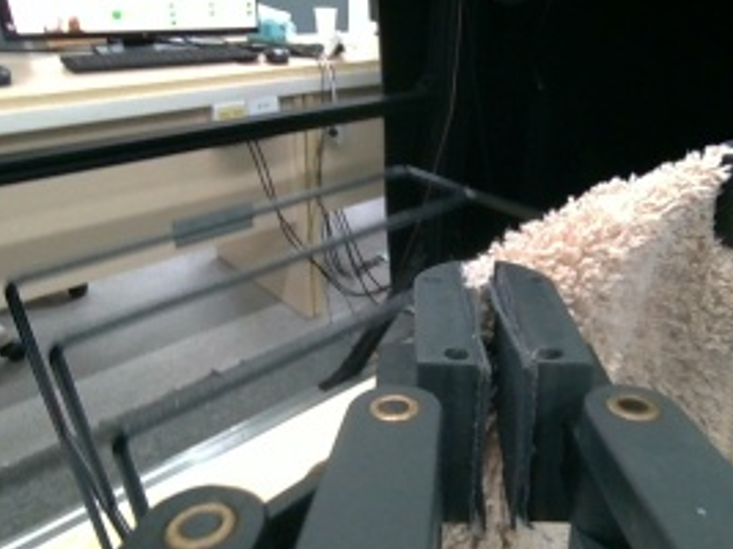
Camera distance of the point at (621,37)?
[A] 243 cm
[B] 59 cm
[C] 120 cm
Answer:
C
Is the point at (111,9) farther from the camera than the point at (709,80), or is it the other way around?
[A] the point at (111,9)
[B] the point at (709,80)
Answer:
A
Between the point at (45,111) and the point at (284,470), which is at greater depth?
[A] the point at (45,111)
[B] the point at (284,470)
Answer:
A
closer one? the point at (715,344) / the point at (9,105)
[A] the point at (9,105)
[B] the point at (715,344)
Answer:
B
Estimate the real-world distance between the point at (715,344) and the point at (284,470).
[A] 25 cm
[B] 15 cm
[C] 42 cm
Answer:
C
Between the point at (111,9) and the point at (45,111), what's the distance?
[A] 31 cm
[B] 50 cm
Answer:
B
